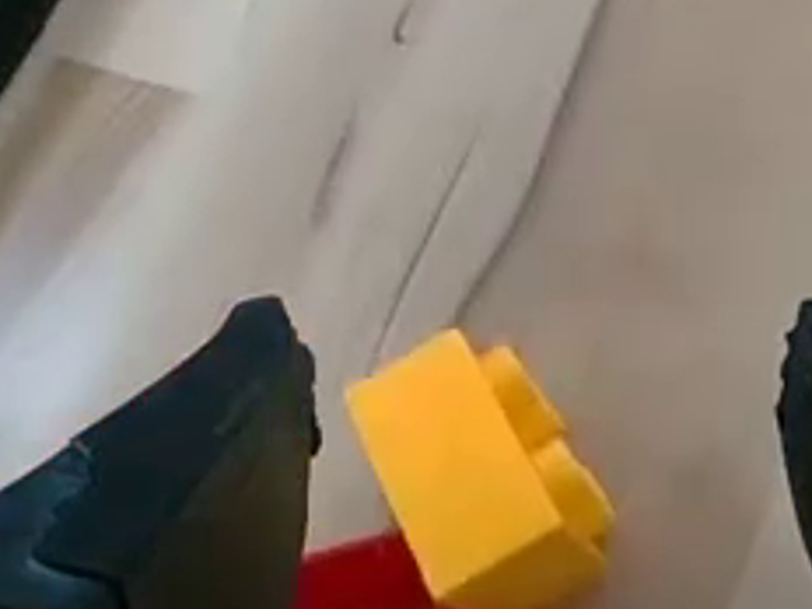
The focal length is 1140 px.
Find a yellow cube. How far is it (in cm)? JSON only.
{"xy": [481, 477], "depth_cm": 14.8}
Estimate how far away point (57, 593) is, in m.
0.056
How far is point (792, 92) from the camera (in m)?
0.196
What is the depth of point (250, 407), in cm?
8.1
